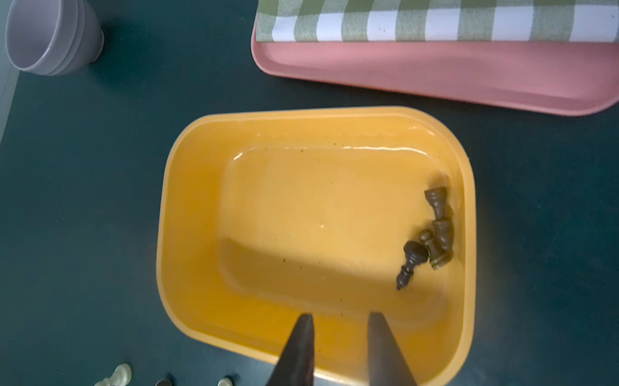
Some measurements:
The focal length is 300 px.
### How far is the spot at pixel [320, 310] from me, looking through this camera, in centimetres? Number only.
27.1

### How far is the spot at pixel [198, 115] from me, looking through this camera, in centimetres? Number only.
35.0

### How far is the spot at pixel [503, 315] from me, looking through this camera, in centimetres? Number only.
22.0

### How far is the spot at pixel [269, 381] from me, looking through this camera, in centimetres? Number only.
7.3

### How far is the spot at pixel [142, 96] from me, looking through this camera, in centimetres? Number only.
39.1

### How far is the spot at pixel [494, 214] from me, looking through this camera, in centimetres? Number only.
22.2

